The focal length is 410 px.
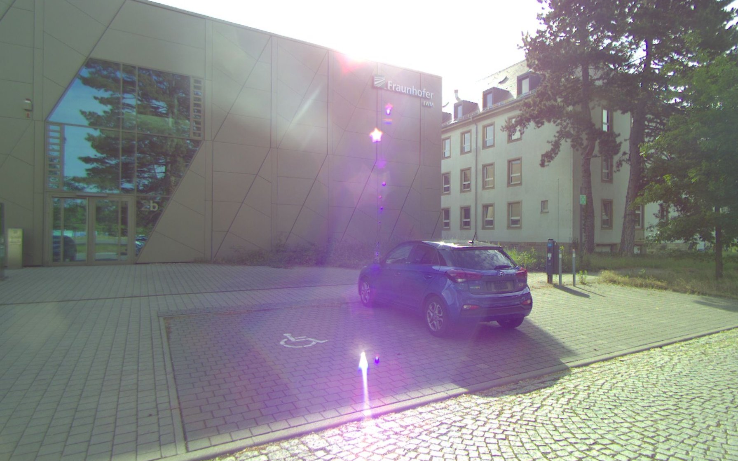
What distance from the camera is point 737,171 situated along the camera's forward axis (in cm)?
1284

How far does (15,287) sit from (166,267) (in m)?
4.51

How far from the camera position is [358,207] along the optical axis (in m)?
20.5

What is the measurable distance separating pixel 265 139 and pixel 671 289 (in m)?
16.0

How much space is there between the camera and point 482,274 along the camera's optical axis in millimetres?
6252

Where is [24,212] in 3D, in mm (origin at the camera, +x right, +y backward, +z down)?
(-11840, -14240, -580)

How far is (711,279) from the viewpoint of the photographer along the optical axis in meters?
12.3

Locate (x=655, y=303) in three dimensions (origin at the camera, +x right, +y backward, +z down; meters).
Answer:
(6.78, -9.43, 1.64)

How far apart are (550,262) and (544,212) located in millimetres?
19167

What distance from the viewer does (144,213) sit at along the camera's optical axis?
1601cm

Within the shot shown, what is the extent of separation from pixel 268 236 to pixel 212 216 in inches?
96.6

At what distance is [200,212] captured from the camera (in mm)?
16955

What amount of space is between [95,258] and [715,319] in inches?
729

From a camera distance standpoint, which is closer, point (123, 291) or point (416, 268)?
point (416, 268)

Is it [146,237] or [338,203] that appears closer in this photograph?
[146,237]

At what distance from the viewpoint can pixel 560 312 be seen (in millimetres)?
8190

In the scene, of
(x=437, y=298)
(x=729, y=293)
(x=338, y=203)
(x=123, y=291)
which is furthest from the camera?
(x=338, y=203)

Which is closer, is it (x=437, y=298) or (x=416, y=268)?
(x=437, y=298)

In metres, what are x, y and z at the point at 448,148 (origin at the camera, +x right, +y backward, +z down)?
(7.95, -40.35, -7.83)

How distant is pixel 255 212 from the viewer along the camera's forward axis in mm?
17983

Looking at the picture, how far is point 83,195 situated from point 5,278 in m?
4.88

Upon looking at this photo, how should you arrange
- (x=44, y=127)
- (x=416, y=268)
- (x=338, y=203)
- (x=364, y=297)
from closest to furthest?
1. (x=416, y=268)
2. (x=364, y=297)
3. (x=44, y=127)
4. (x=338, y=203)

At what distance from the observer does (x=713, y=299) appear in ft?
32.6
